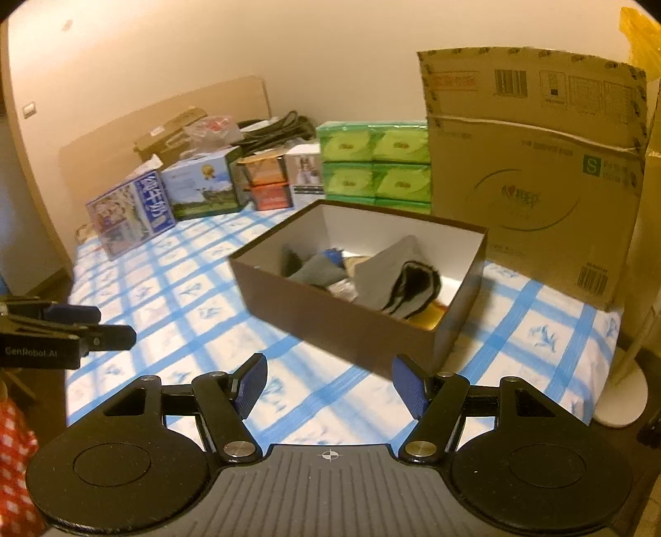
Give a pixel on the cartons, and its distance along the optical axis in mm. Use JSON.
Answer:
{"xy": [533, 178], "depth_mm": 390}

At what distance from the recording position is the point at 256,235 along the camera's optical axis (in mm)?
804

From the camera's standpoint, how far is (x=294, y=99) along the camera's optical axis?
1559 mm

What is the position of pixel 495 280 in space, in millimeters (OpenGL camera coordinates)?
(296, 9, -500)

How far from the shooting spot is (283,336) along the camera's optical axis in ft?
1.590

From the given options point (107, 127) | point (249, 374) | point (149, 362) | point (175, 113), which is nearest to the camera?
point (249, 374)

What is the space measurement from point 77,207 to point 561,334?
2044 mm

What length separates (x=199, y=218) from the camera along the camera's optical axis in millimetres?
1006

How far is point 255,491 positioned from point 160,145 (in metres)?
1.672

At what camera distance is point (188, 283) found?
0.662 m

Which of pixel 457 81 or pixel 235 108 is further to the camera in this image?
pixel 235 108

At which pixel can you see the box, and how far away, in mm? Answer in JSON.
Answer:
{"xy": [351, 326], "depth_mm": 366}

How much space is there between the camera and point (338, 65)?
1191 millimetres

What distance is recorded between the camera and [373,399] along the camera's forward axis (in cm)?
36.8

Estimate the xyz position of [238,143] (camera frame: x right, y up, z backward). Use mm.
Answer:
(-443, 684, -1338)

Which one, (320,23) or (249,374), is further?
(320,23)

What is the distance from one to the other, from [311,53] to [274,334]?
148.3cm

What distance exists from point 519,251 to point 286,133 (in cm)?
132.9

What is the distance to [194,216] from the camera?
3.310ft
